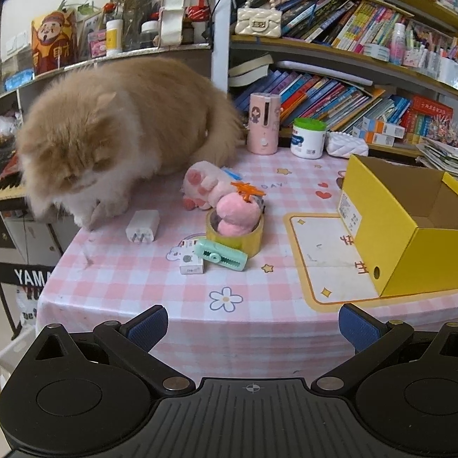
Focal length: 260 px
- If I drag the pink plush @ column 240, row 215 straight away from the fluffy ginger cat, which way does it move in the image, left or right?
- right
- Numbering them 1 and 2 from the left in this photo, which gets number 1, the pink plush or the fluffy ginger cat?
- the fluffy ginger cat
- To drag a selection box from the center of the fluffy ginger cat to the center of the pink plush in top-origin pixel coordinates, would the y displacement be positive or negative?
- positive
